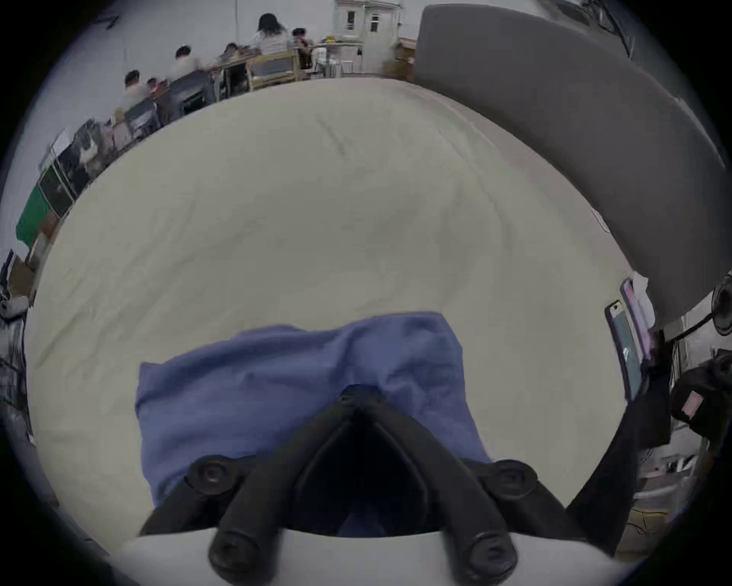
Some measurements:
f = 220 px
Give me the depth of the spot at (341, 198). Around 224 mm.
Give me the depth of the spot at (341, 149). Around 279 mm.
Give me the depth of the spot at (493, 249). Around 210 mm.
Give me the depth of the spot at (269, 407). Around 112 mm.
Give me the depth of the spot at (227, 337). Around 148 mm.
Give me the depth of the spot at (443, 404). Around 131 mm.
